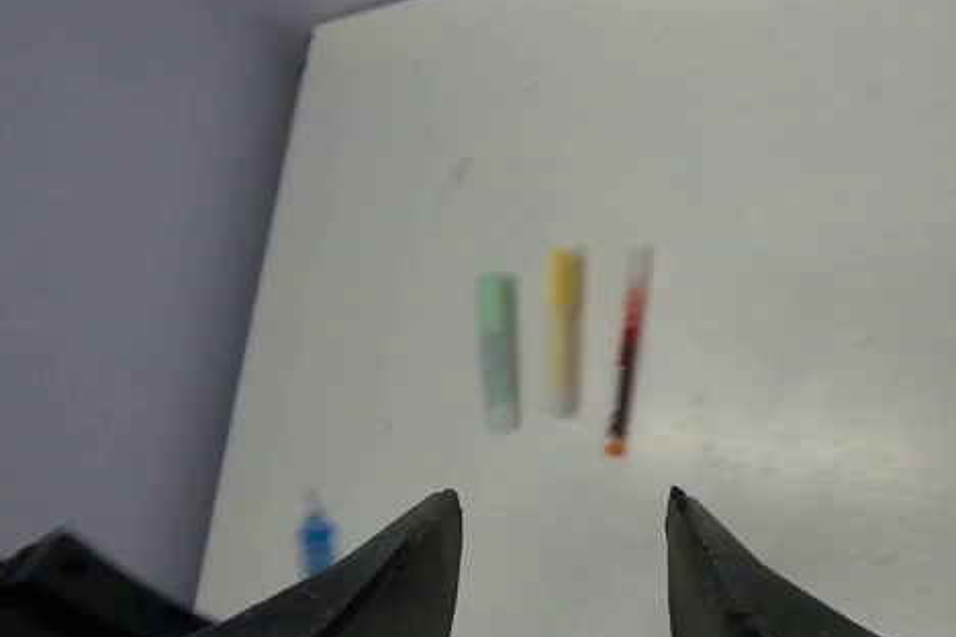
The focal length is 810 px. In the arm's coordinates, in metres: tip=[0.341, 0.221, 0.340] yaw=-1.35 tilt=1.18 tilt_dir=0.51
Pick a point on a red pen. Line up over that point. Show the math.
Red pen: at (642, 256)
Where the gripper would land: (943, 561)
Error right in the image ≈ -0.171 m
Error up in the image ≈ 0.204 m
Image right, in the arm's axes = (cos(yaw), sin(yaw)) = (cos(-1.35), sin(-1.35)) = (0.219, -0.976)
Image up, in the arm's axes = (-sin(yaw), cos(yaw)) = (0.976, 0.219)
Move = error right × image right + error up × image up = -0.171 × (0.219, -0.976) + 0.204 × (0.976, 0.219) = (0.162, 0.212) m
Goal = tip + move = (0.341, 0.221) + (0.162, 0.212) = (0.503, 0.433) m
Length of the move = √(0.162² + 0.212²) = 0.267 m
Lined up to begin with (within 0.02 m)? 0.267 ≥ 0.02, so no
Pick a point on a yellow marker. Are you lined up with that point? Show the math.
Yellow marker: at (564, 260)
Where the gripper would land: (943, 561)
Error right in the image ≈ -0.226 m
Error up in the image ≈ 0.209 m
Image right, in the arm's axes = (cos(yaw), sin(yaw)) = (cos(-1.35), sin(-1.35)) = (0.219, -0.976)
Image up, in the arm's axes = (-sin(yaw), cos(yaw)) = (0.976, 0.219)
Move = error right × image right + error up × image up = -0.226 × (0.219, -0.976) + 0.209 × (0.976, 0.219) = (0.154, 0.266) m
Goal = tip + move = (0.341, 0.221) + (0.154, 0.266) = (0.495, 0.487) m
Length of the move = √(0.154² + 0.266²) = 0.307 m
Lined up (within 0.02 m)? 0.307 ≥ 0.02, so no
